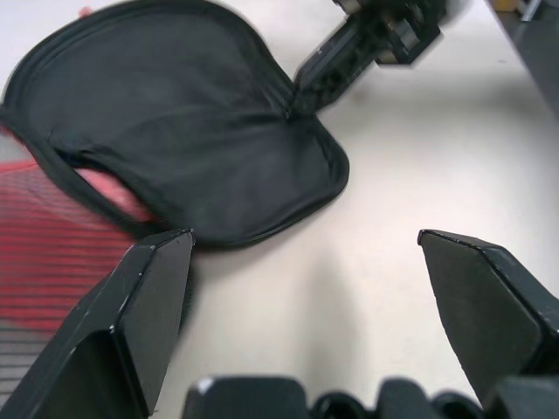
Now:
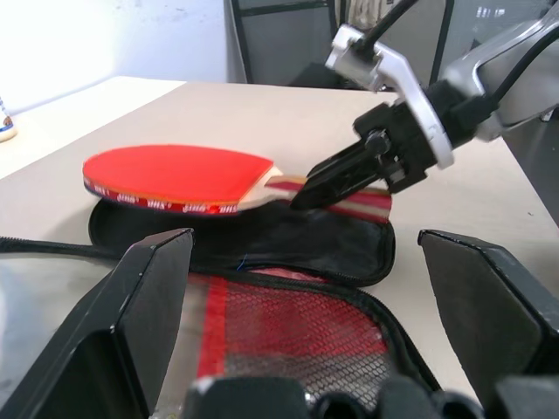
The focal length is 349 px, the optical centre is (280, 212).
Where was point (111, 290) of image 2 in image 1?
on the gripper
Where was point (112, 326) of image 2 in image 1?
on the gripper
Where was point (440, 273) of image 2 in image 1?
on the gripper
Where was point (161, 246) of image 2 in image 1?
on the gripper
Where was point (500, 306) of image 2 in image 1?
on the gripper
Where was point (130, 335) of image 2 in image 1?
on the gripper
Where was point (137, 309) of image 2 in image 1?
on the gripper
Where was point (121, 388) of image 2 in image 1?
on the gripper
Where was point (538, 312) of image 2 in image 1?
on the gripper
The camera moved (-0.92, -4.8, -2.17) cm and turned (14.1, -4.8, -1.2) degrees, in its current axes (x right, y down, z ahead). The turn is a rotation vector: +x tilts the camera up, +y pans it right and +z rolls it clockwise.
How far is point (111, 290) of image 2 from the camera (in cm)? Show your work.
Match in image 1: it moves with the camera, so can't triangulate
Depth by eye ≈ 6.5 cm
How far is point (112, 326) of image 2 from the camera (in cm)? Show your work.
Match in image 1: it moves with the camera, so can't triangulate
Depth by eye ≈ 5.8 cm
